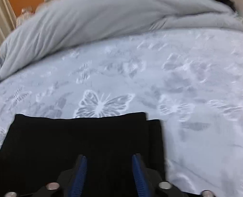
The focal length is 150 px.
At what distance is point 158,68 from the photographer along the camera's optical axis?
39.7 centimetres

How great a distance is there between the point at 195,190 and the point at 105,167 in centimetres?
12.9

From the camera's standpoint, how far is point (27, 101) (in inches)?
16.67

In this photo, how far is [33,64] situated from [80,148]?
2.411 ft

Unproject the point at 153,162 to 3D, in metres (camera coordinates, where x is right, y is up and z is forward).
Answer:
(0.038, -0.074, 0.160)

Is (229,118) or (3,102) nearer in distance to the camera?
(229,118)

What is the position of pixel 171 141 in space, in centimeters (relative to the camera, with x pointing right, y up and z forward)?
(8.3, -6.8, 22.4)

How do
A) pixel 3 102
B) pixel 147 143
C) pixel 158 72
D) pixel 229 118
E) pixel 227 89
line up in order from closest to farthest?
pixel 147 143 → pixel 229 118 → pixel 227 89 → pixel 158 72 → pixel 3 102

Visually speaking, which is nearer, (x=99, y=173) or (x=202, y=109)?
(x=99, y=173)

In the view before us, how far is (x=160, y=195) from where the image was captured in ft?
0.217

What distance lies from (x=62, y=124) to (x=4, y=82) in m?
0.737

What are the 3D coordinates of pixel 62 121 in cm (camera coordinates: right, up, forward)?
(-10.0, -3.8, 23.5)

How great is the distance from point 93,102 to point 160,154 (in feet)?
0.690

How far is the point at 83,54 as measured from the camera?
59.9 cm

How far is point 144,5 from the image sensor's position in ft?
1.935

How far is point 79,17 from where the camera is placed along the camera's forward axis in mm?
581

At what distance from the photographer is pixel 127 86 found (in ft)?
1.176

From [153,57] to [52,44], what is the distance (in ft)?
1.637

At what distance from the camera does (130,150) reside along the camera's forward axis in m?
0.170

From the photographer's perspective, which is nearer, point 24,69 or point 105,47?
point 105,47

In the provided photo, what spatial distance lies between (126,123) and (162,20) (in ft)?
2.109

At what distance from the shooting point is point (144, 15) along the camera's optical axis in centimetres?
61.3

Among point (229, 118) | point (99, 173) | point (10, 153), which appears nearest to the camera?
point (99, 173)
